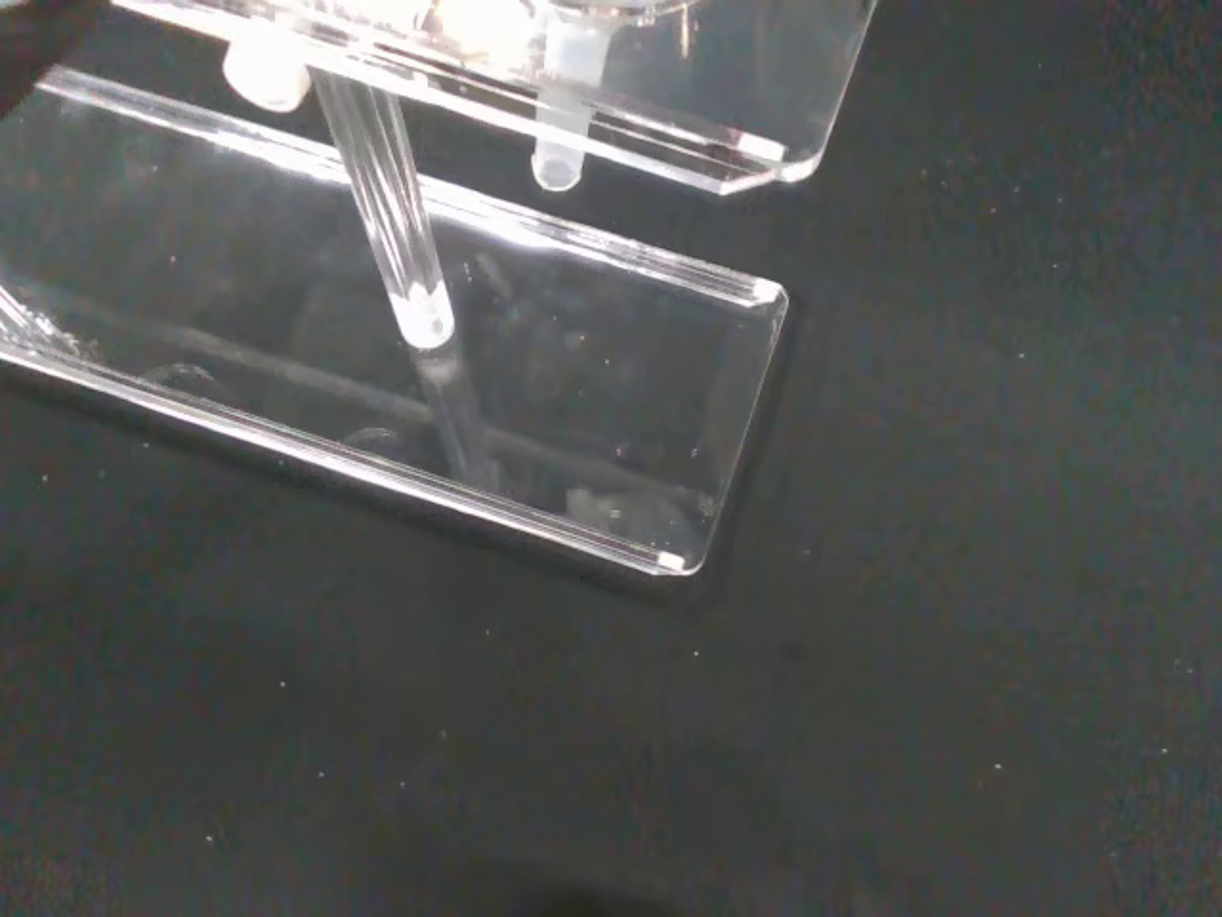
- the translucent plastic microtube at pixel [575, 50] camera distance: 17.2 cm
